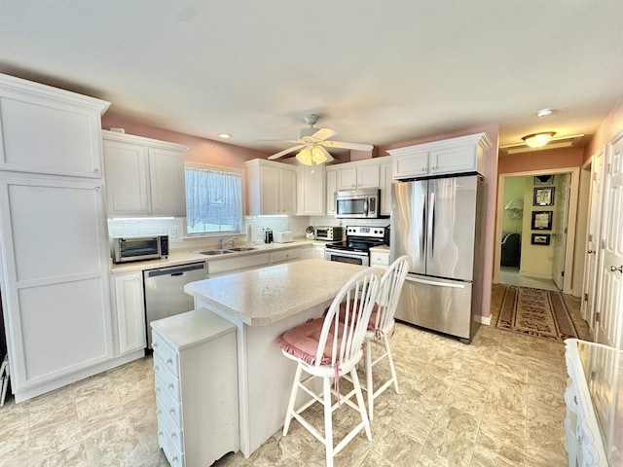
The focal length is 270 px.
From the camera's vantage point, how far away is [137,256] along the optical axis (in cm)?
271

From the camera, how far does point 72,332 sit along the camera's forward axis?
218 cm

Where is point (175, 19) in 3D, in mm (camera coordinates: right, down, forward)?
(-734, -1155, 1437)

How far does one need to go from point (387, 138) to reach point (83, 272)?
12.3 feet

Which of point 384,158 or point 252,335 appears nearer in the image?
point 252,335

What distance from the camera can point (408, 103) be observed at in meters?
2.53

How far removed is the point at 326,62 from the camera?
184 centimetres

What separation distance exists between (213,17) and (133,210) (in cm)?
210

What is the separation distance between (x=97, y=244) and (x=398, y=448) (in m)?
2.73

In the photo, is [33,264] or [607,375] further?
[33,264]

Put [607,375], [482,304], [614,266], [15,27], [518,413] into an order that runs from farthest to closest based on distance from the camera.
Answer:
[482,304], [614,266], [518,413], [15,27], [607,375]

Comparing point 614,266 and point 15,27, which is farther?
point 614,266

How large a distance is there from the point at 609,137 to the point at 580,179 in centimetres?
193

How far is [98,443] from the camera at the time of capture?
65.4 inches

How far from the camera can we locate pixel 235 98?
2.43 meters

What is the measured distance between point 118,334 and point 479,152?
401cm

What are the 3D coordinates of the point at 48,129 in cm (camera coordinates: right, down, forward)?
(-199, -78, 201)

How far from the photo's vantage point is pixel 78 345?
2.22 meters

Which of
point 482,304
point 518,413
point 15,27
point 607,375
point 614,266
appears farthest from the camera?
point 482,304

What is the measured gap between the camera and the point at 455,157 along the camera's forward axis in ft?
9.54

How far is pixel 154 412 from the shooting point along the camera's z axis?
1920mm

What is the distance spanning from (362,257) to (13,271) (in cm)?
343

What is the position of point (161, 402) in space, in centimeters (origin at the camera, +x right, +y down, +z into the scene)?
(-84, 95, 149)
